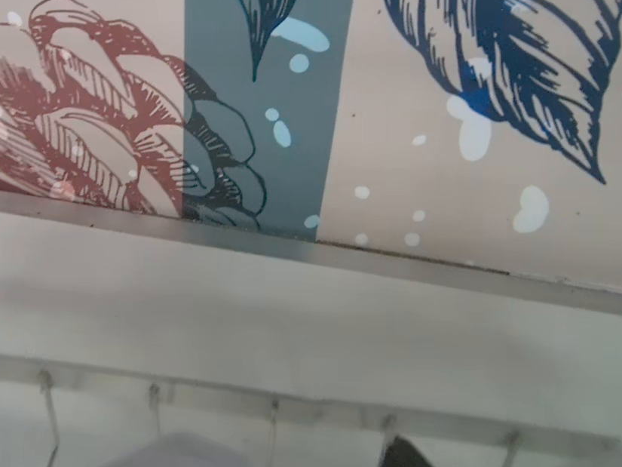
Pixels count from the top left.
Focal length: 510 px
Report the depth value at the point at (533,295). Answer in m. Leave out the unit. 0.321
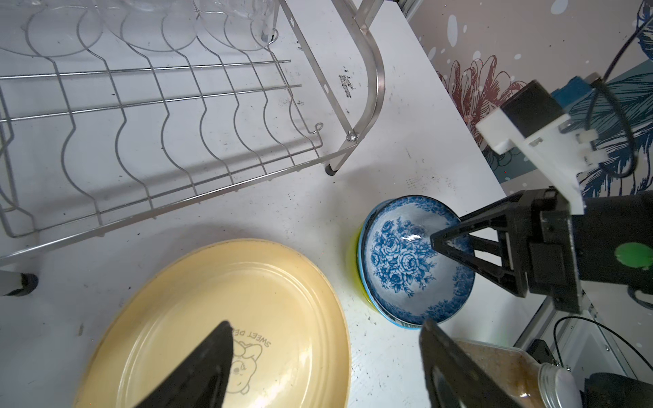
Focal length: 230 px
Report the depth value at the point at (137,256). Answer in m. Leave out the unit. 0.215
